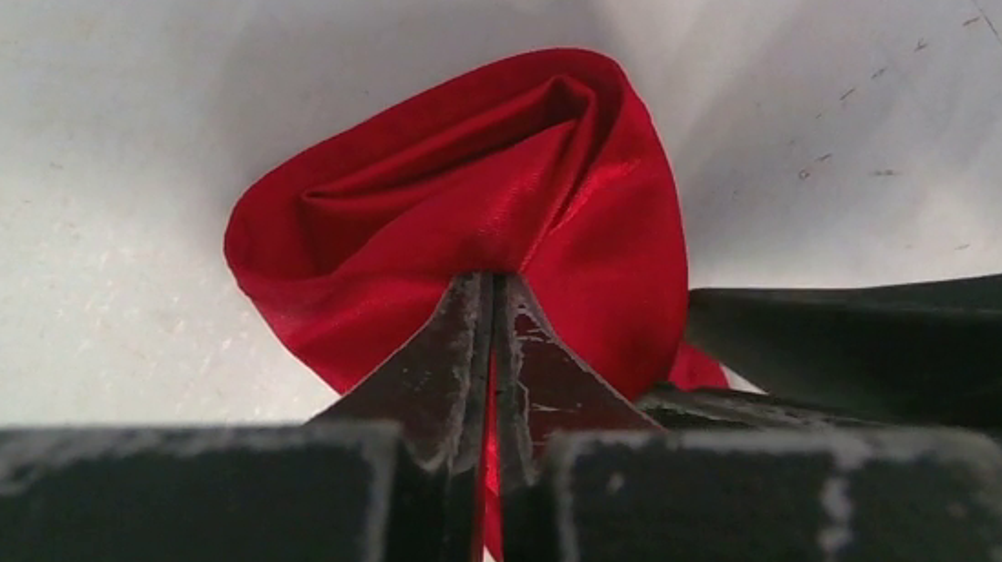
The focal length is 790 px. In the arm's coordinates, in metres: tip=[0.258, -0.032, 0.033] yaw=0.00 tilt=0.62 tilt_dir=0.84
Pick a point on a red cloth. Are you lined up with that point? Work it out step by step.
Red cloth: at (502, 174)
Spot straight below the gripper: (445, 232)
Offset right in the image ≈ 0.003 m
Offset up in the image ≈ 0.022 m
Image right, in the arm's axes = (cos(yaw), sin(yaw)) = (cos(0.00), sin(0.00)) = (1.000, 0.000)
Image up, in the arm's axes = (-sin(yaw), cos(yaw)) = (0.000, 1.000)
Move = offset right * image right + offset up * image up = 0.003 * (1.000, 0.000) + 0.022 * (0.000, 1.000) = (0.003, 0.022) m
Goal = tip + move = (0.258, -0.032) + (0.003, 0.022) = (0.261, -0.010) m
Length of the move = sqrt(0.003^2 + 0.022^2) = 0.022 m
Lined up (within 0.02 m)? 0.022 >= 0.02, so no
